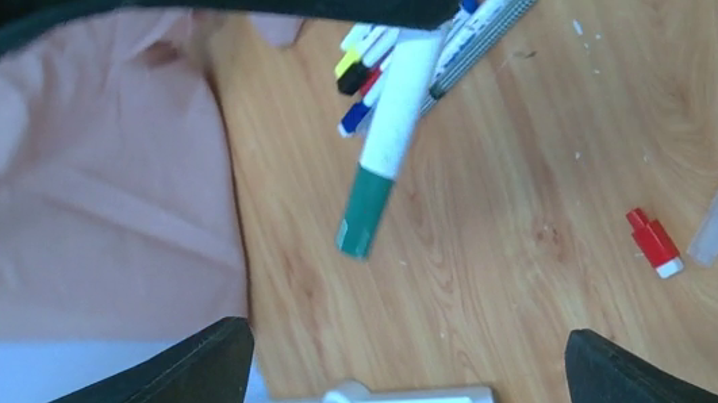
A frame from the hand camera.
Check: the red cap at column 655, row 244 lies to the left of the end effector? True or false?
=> False.
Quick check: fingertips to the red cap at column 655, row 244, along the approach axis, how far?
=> 13.1 cm.
